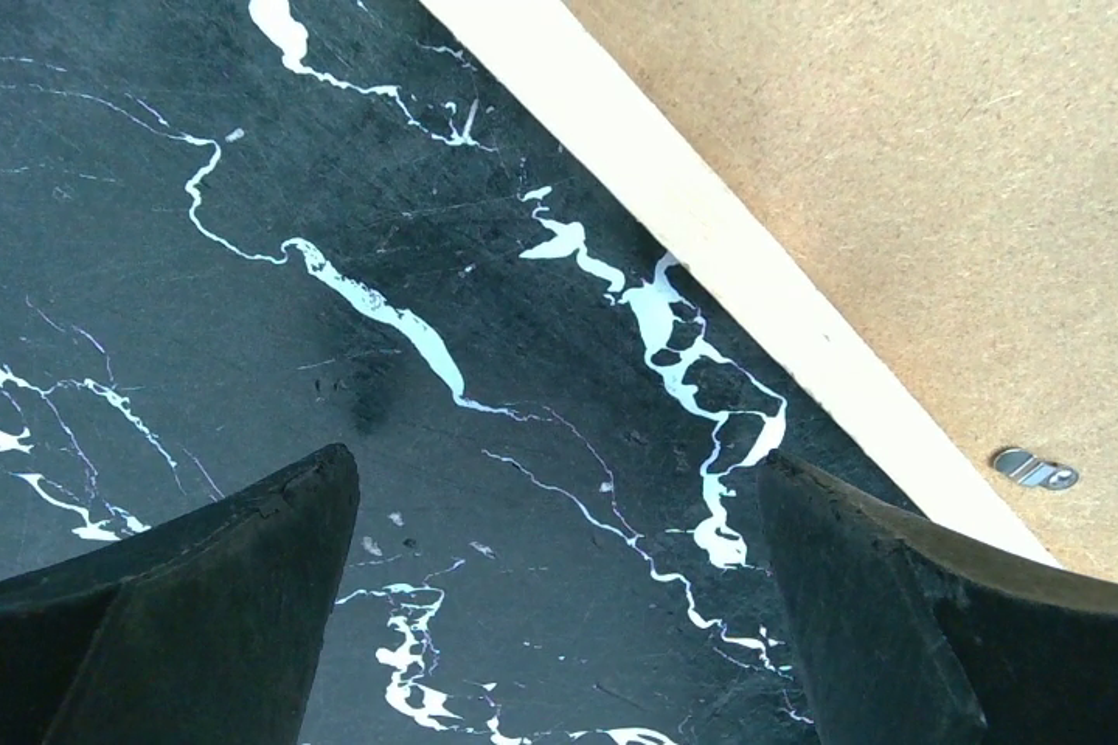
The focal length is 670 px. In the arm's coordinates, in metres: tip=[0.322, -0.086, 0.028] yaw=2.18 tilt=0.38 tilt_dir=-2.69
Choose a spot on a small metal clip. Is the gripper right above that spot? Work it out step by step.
Small metal clip: pixel (1031, 472)
Where the gripper would land: (552, 431)
Gap right in the picture ≈ 0.115 m
Gap up in the picture ≈ -0.008 m
Picture right, in the arm's axes = (cos(yaw), sin(yaw)) = (cos(2.18), sin(2.18)) = (-0.572, 0.820)
Picture up, in the arm's axes = (-sin(yaw), cos(yaw)) = (-0.820, -0.572)
Move = gap right × picture right + gap up × picture up = 0.115 × (-0.572, 0.820) + (-0.008) × (-0.820, -0.572) = (-0.059, 0.099) m
Goal = tip + move = (0.322, -0.086) + (-0.059, 0.099) = (0.263, 0.013) m
Distance to move = √((-0.059)² + 0.099²) = 0.115 m
Lined up (within 0.02 m)? 0.115 ≥ 0.02, so no
